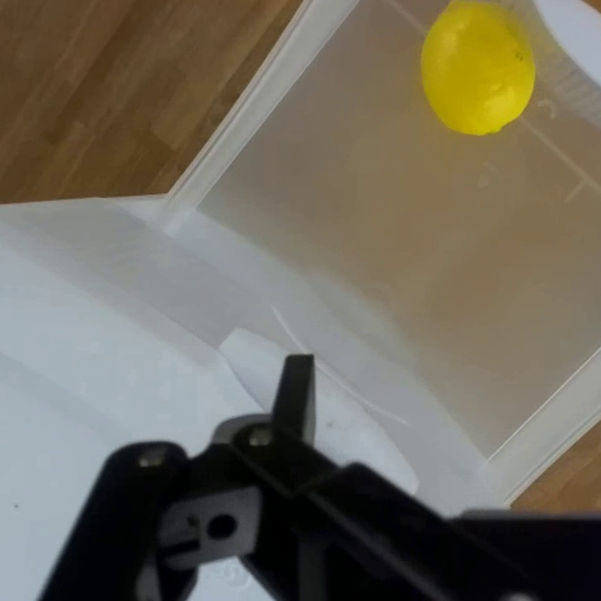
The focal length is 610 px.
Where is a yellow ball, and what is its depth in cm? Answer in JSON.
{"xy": [476, 44], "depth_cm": 27.7}
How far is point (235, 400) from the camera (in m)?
0.197
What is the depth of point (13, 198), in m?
0.499
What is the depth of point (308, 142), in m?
0.341
